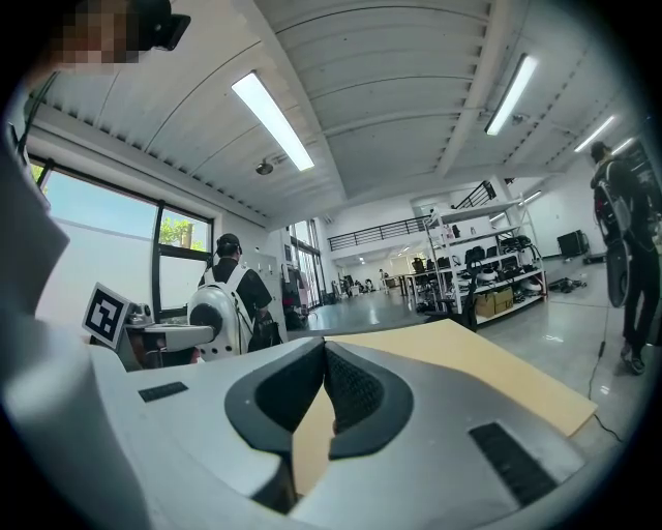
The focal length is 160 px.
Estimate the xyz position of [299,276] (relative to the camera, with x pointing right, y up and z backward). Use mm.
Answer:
(-660, -258, -3694)

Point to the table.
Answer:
(464, 357)

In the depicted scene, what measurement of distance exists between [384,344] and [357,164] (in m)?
2.390

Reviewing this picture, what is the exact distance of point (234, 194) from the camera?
2.223 meters

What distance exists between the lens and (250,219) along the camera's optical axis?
2.767 meters

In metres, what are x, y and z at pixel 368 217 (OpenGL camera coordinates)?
(1.303, 1.510, -4.688)

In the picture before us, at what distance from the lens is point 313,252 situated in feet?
15.894

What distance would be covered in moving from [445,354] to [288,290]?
10.265 feet

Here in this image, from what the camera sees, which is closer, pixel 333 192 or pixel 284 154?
pixel 284 154

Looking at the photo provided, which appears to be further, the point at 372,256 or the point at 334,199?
the point at 372,256

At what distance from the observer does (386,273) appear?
493.3 cm

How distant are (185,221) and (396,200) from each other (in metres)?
5.185

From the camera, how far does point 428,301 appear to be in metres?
2.552

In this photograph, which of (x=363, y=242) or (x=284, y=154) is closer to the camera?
(x=284, y=154)

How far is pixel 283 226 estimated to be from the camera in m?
3.192

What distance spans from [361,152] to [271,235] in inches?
100.23

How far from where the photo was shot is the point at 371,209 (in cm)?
466.3

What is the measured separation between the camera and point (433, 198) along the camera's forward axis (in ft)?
13.957
